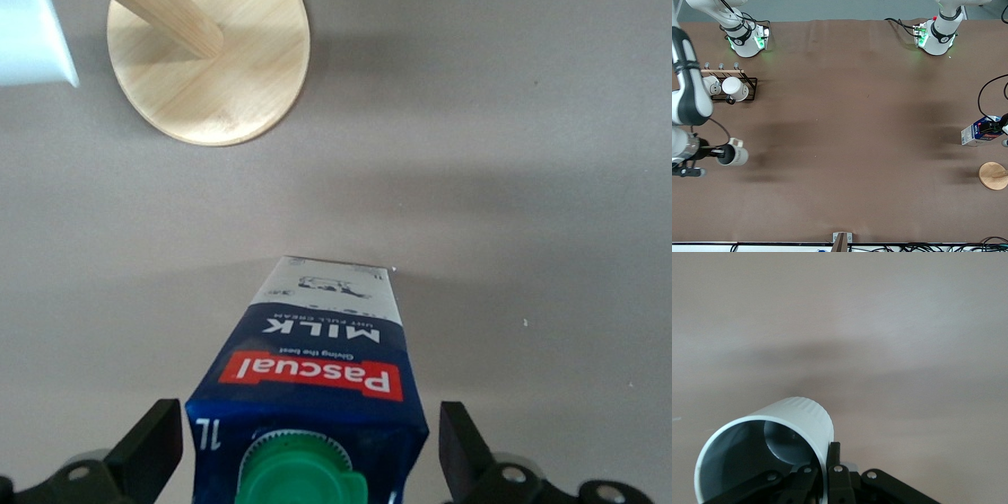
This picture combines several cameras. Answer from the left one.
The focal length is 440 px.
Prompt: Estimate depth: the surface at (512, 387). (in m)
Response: 0.324 m

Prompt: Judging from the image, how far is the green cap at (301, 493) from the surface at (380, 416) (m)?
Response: 0.029 m

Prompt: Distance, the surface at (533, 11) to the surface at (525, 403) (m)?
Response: 0.270 m

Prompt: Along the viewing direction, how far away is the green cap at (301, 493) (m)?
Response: 0.113 m

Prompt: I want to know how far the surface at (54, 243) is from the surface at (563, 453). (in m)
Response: 0.414 m

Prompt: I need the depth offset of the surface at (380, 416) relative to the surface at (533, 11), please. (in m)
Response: -0.148 m

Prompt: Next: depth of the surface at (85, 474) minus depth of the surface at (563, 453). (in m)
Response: -0.233 m

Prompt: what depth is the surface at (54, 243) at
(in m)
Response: 0.312 m

